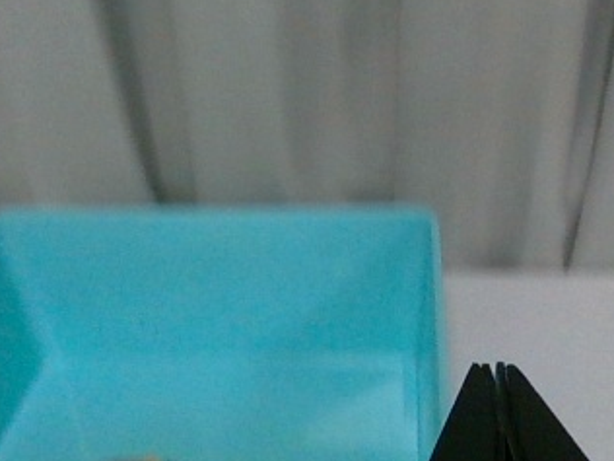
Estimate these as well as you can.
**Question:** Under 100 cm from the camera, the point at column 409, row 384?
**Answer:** yes

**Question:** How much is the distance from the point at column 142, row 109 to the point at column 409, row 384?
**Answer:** roughly 23.2 cm

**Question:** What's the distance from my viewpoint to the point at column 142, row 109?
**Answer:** roughly 49.1 cm

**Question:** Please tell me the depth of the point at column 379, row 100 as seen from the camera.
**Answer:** roughly 46.6 cm

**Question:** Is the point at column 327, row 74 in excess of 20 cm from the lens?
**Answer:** yes

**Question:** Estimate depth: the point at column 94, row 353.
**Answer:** roughly 48.5 cm

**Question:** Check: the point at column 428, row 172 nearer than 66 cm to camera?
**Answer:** yes

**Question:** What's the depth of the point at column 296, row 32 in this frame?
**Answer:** roughly 43.5 cm

